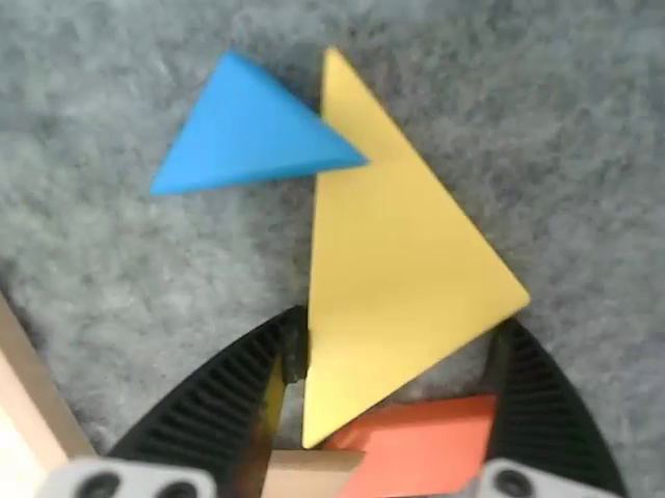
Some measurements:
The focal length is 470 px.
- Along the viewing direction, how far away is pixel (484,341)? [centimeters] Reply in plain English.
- From the viewpoint of this photo, pixel (484,341) is 12.0 centimeters away.
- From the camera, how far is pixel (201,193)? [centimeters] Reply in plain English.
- The camera sees pixel (201,193) at a depth of 10.9 centimeters.
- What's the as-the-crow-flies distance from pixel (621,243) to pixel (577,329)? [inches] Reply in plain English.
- Pixel (577,329) lies at a distance from pixel (621,243) of about 0.9 inches.
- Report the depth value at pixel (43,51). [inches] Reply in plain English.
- From where the picture was taken, pixel (43,51) is about 3.9 inches away.
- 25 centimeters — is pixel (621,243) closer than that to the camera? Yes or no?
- yes
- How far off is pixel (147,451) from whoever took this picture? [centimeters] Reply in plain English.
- The camera is separated from pixel (147,451) by 7.9 centimeters.
